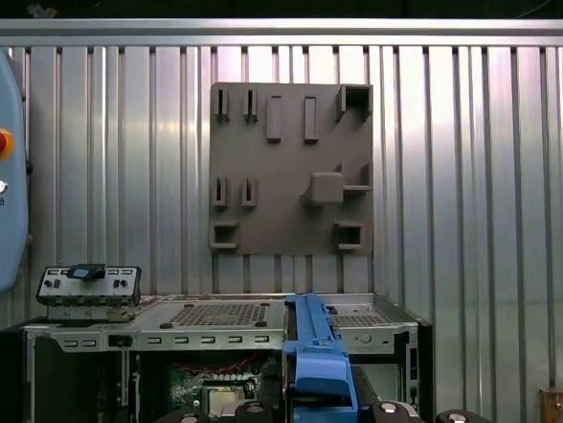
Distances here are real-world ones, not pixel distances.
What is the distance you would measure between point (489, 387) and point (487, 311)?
0.330ft

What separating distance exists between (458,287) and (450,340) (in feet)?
0.227

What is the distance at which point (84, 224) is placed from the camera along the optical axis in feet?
1.590

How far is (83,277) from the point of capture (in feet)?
1.115

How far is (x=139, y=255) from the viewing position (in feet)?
1.583

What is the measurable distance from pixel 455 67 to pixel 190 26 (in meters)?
0.353

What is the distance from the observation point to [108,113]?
19.35 inches

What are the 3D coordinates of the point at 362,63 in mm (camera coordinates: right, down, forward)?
(106, -193, 497)

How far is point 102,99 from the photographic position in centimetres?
49.2

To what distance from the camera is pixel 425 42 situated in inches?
19.62

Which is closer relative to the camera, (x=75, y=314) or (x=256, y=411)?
(x=256, y=411)

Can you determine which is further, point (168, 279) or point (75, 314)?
point (168, 279)

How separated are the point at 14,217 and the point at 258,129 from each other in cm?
30.1

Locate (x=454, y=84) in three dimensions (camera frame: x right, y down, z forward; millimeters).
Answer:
(229, -167, 497)

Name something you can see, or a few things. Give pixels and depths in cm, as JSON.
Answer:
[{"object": "grey fixture plate", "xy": [291, 170], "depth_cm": 47.9}]

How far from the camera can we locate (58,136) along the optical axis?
49.0 centimetres

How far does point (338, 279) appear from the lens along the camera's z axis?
0.484 m

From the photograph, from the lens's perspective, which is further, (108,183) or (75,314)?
(108,183)
